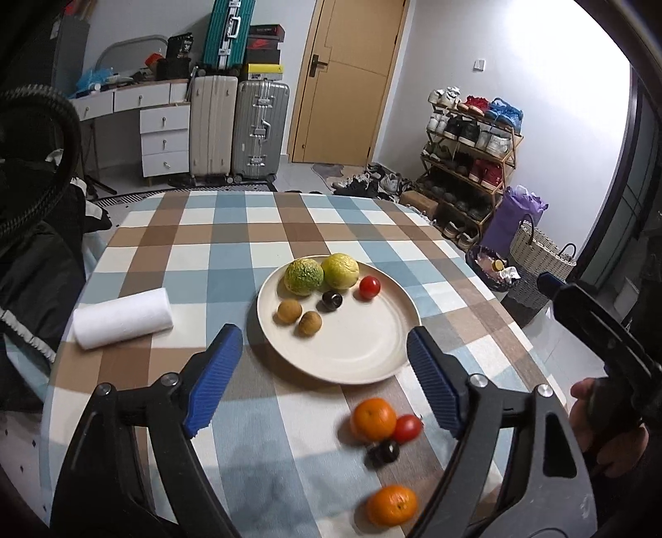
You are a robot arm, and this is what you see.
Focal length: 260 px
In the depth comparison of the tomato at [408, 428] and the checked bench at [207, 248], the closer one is the tomato.
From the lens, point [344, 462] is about 172 mm away.
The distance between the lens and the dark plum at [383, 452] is 167 mm.
